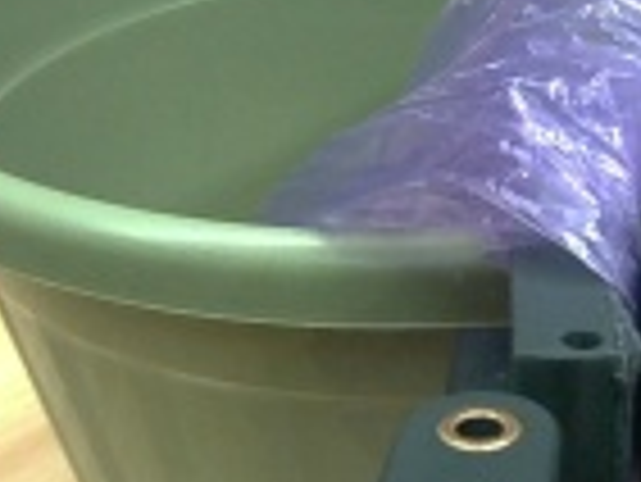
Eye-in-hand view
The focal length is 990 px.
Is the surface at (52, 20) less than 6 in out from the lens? No.
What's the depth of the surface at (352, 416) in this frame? About 12.8 cm.
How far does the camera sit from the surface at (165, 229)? About 11.5 cm.
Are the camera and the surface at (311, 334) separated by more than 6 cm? Yes.
